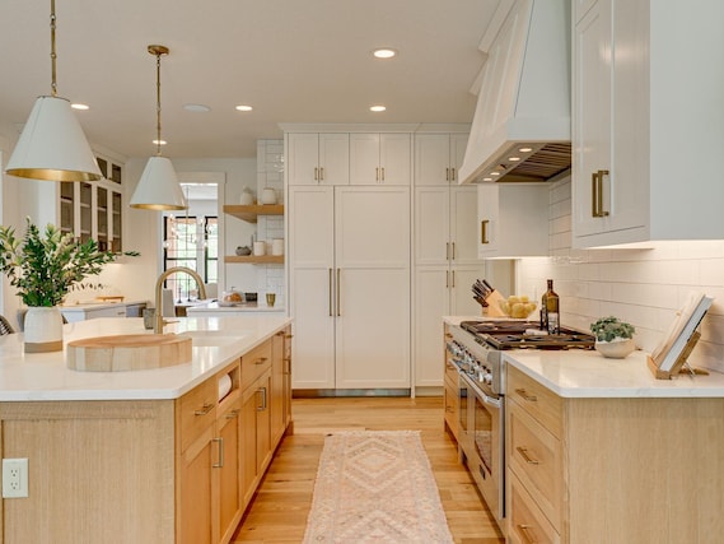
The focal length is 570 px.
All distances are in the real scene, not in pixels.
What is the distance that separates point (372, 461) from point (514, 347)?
1524 mm

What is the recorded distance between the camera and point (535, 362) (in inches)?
81.3

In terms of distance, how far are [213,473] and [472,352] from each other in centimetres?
138

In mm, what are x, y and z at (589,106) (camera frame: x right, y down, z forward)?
(846, -614, 2082)

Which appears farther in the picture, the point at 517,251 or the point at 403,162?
the point at 403,162

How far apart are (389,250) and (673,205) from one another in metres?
3.73

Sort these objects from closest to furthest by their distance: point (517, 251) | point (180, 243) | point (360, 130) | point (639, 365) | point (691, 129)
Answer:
point (691, 129) < point (639, 365) < point (517, 251) < point (360, 130) < point (180, 243)

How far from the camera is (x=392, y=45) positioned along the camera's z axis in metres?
3.41

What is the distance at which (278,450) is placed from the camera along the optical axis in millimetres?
3782

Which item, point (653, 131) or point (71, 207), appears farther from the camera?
point (71, 207)

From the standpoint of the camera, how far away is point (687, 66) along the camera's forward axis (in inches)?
63.6

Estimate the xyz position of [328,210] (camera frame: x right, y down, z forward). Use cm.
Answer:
(-31, -57, 527)

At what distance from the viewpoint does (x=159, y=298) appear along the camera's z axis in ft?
8.53

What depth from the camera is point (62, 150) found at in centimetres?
201

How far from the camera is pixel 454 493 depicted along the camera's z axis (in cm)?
302

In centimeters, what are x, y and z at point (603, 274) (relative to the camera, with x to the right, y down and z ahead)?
(118, 1, 273)

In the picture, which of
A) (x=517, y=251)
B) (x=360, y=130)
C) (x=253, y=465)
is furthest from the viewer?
(x=360, y=130)

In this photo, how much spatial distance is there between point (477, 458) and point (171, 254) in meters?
7.92

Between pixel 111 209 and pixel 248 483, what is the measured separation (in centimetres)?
478

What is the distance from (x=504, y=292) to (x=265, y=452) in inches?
118

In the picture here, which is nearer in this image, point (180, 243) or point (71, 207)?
point (71, 207)

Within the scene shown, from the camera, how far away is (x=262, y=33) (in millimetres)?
3249

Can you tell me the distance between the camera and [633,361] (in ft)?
6.84
